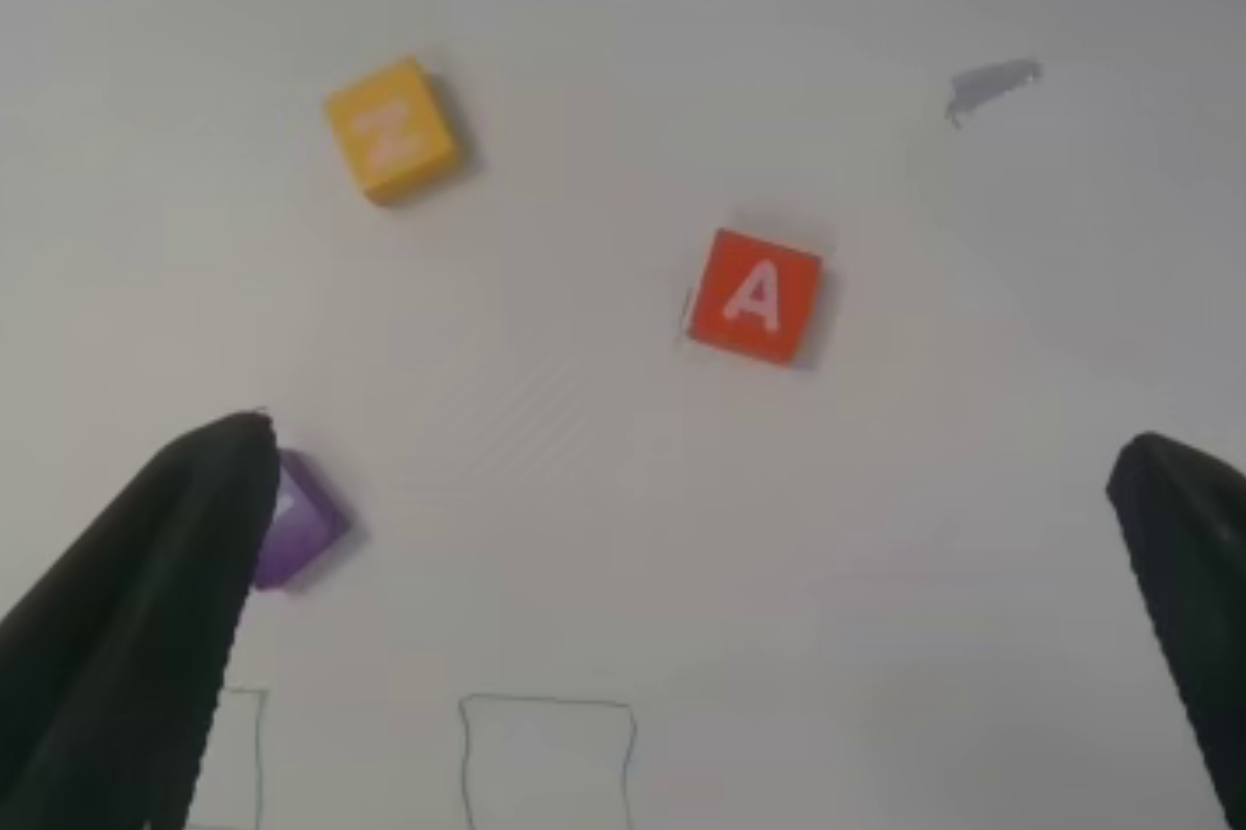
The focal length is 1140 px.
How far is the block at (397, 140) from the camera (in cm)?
31.5
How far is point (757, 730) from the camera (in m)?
0.325
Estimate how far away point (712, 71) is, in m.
0.326
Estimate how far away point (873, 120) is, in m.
0.323
